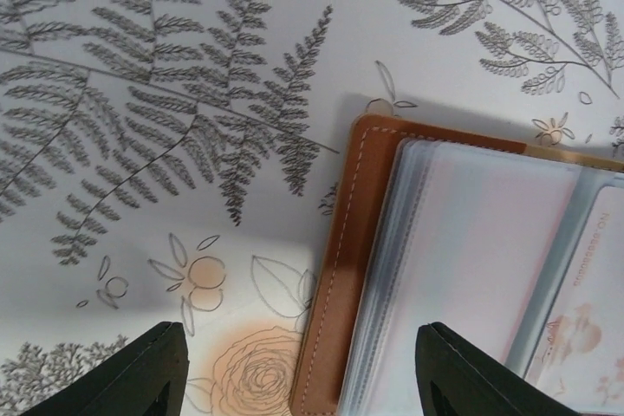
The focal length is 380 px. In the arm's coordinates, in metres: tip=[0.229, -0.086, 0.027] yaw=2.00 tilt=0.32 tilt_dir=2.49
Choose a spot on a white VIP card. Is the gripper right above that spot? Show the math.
White VIP card: at (594, 366)
Spot straight below the gripper: (282, 299)
Error right in the image ≈ 0.131 m
Error up in the image ≈ -0.051 m
Image right, in the arm's axes = (cos(yaw), sin(yaw)) = (cos(2.00), sin(2.00)) = (-0.416, 0.909)
Image up, in the arm's axes = (-sin(yaw), cos(yaw)) = (-0.909, -0.416)
Move = error right × image right + error up × image up = 0.131 × (-0.416, 0.909) + (-0.051) × (-0.909, -0.416) = (-0.008, 0.140) m
Target = tip + move = (0.229, -0.086) + (-0.008, 0.140) = (0.221, 0.054) m
Length of the move = √((-0.008)² + 0.140²) = 0.140 m
Lined up (within 0.02 m)? 0.140 ≥ 0.02, so no
